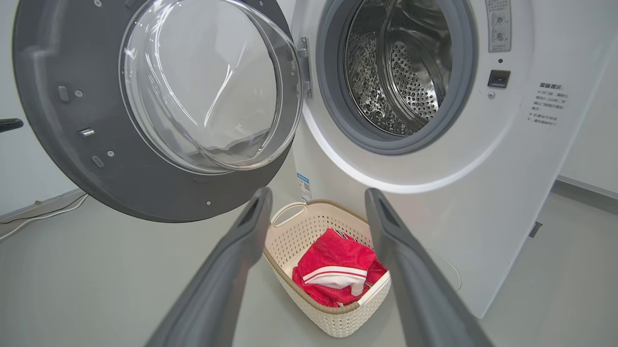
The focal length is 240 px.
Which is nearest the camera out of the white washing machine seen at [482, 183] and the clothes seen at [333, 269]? the white washing machine
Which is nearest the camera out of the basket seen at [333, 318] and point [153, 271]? the basket seen at [333, 318]
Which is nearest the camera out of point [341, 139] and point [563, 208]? point [341, 139]
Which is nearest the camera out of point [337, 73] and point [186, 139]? point [186, 139]
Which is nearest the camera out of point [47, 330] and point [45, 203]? point [47, 330]
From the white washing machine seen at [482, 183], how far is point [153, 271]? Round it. 31 inches
